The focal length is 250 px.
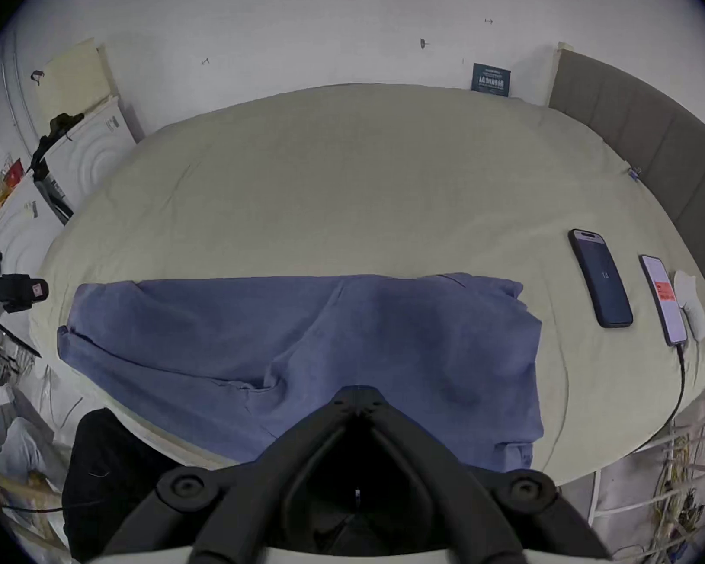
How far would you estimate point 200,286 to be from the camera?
0.25m

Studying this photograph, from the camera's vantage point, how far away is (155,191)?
1.391ft

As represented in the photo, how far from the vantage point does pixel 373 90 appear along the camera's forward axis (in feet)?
2.32

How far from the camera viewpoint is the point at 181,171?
1.481ft

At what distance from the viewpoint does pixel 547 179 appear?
0.32 m

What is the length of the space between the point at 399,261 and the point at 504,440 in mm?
194

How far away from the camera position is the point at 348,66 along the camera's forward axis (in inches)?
30.16

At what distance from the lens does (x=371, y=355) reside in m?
0.17

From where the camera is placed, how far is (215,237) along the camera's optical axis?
307 mm

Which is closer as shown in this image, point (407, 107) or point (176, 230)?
point (176, 230)

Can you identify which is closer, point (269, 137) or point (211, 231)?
point (211, 231)

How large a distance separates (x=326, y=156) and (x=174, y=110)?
4.235 feet

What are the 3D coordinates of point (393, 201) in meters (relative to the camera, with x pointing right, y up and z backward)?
(0.054, 0.105, -0.308)

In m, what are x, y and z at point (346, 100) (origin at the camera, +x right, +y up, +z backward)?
(-0.023, 0.550, -0.615)

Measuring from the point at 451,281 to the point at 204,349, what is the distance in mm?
235

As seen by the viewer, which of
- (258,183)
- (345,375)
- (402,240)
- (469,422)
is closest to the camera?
(469,422)

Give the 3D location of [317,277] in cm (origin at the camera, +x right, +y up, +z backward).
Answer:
(-3.5, 0.4, -24.4)

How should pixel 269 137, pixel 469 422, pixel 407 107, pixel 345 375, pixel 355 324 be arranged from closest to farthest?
1. pixel 469 422
2. pixel 345 375
3. pixel 355 324
4. pixel 269 137
5. pixel 407 107

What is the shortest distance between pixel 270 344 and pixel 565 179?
1.761 ft

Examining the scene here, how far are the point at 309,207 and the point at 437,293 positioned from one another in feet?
0.69

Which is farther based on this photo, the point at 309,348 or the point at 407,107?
the point at 407,107

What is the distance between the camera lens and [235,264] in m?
0.28

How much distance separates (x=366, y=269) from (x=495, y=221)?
18.3 centimetres
